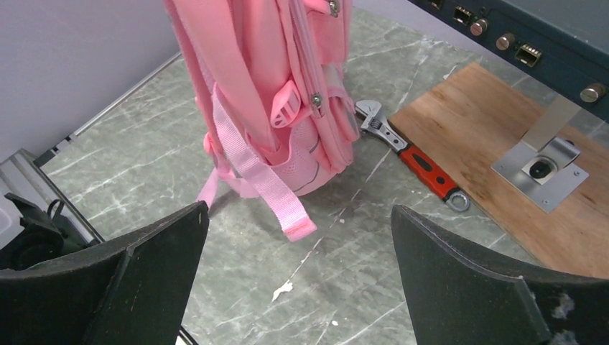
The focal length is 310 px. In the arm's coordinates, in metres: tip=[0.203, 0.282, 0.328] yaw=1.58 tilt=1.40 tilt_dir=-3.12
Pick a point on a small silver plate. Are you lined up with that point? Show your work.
Small silver plate: pixel (542, 167)
Going straight down, the gripper lands at: (334, 303)
Offset right in the picture ≈ 0.301 m
Offset up in the picture ≈ 0.163 m
Picture right, in the arm's axes = (cos(yaw), sin(yaw)) = (cos(1.58), sin(1.58)) = (-0.009, 1.000)
Picture up, in the arm's axes = (-sin(yaw), cos(yaw)) = (-1.000, -0.009)
Move = offset right * picture right + offset up * picture up = 0.301 * (-0.009, 1.000) + 0.163 * (-1.000, -0.009) = (-0.166, 0.300) m
Goal = tip + move = (0.203, 0.282) + (-0.166, 0.300) = (0.037, 0.582) m
Length of the move = sqrt((-0.166)^2 + 0.300^2) = 0.343 m
Lined up (within 0.02 m)? 0.343 >= 0.02, so no
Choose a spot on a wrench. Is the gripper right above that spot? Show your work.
Wrench: pixel (408, 152)
Going straight down, the gripper lands at: (334, 303)
Offset right in the picture ≈ 0.133 m
Offset up in the picture ≈ 0.225 m
Picture right, in the arm's axes = (cos(yaw), sin(yaw)) = (cos(1.58), sin(1.58)) = (-0.009, 1.000)
Picture up, in the arm's axes = (-sin(yaw), cos(yaw)) = (-1.000, -0.009)
Move = offset right * picture right + offset up * picture up = 0.133 * (-0.009, 1.000) + 0.225 * (-1.000, -0.009) = (-0.226, 0.131) m
Goal = tip + move = (0.203, 0.282) + (-0.226, 0.131) = (-0.023, 0.413) m
Length of the move = sqrt((-0.226)^2 + 0.131^2) = 0.261 m
Lined up (within 0.02 m)? 0.261 >= 0.02, so no
